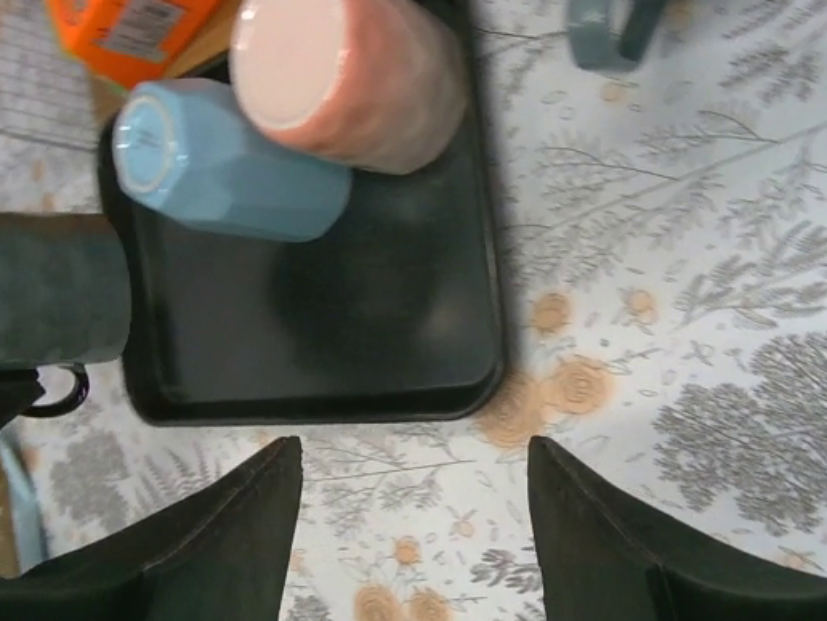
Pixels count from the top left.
Question: Using the handle located at (598,50) as the origin, is the mug located at (13,291) up or down along the image's vertical axis?
Answer: Down.

Question: Does sliding the mug located at (13,291) across to the handle located at (598,50) bring it closer to the camera or take it farther from the camera?
Answer: Closer.

Question: which direction does the mug located at (13,291) need to be dragged to reach the handle located at (598,50), right or left?
Answer: Right.

